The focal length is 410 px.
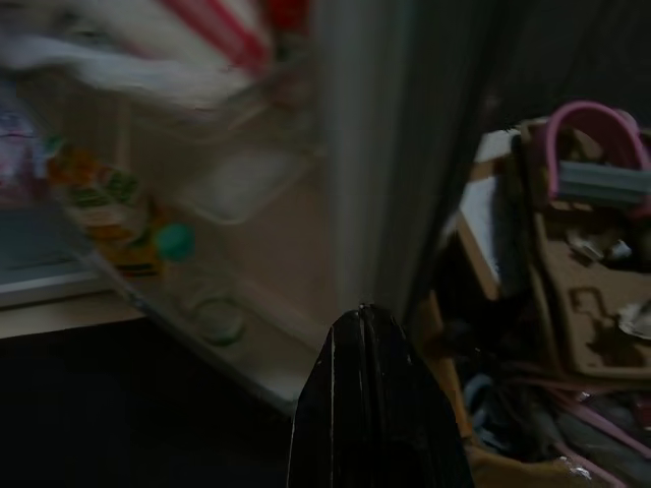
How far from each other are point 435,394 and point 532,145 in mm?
523

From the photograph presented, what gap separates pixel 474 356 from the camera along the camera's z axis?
497 millimetres

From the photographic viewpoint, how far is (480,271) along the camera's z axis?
0.493 m

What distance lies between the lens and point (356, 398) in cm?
7.3

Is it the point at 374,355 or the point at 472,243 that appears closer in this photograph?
the point at 374,355

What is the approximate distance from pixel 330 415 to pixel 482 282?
45.8 centimetres

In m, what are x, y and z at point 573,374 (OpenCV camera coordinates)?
(0.262, 0.141, 0.425)

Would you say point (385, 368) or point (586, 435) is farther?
point (586, 435)

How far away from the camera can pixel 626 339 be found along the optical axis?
421 millimetres

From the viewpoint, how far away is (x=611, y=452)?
1.406 ft

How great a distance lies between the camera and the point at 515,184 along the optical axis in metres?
0.554

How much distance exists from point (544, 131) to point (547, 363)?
0.278 meters

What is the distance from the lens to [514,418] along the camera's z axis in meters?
0.512

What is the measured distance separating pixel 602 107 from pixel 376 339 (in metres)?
0.575

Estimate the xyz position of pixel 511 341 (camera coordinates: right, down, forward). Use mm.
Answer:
(235, 127, 510)

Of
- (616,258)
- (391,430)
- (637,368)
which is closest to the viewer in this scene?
(391,430)

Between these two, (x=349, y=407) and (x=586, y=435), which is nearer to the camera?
(x=349, y=407)

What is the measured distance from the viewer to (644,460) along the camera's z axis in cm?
41.0

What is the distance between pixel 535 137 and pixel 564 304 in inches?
8.31

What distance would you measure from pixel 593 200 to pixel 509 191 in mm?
121

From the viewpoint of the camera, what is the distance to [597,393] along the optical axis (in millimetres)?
449

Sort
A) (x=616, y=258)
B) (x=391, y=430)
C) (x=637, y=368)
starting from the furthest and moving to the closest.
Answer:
(x=616, y=258) → (x=637, y=368) → (x=391, y=430)

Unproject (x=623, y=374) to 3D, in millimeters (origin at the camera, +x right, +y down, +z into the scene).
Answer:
(292, 131, 394)
